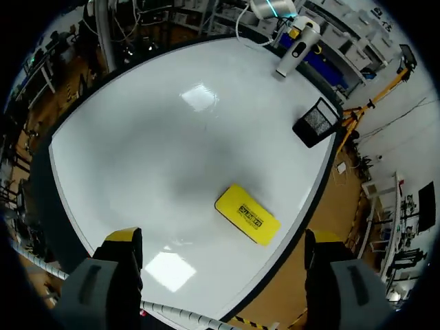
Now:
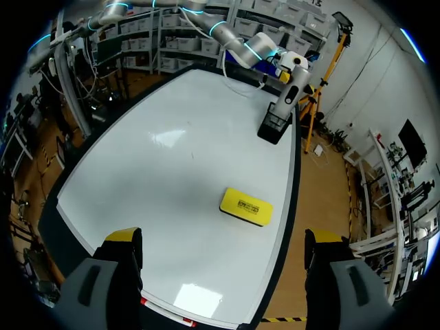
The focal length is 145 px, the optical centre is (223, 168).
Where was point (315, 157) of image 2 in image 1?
[335, 174]
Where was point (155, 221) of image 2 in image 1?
[135, 193]
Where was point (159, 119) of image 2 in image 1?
[184, 75]
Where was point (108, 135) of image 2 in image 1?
[122, 80]
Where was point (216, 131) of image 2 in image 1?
[246, 107]
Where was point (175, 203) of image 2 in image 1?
[165, 179]
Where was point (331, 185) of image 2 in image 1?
[339, 207]
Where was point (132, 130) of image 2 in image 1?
[149, 80]
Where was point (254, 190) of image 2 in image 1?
[265, 195]
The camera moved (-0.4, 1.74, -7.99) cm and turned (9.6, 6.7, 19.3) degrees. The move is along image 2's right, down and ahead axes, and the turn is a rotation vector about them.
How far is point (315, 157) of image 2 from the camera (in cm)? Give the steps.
Same point in image 1: (335, 174)
Lens distortion: too large to triangulate
Estimated depth ≈ 166.9 cm
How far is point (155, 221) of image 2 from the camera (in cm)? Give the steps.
Same point in image 1: (135, 193)
Lens distortion: too large to triangulate
Estimated depth ≈ 25.7 cm
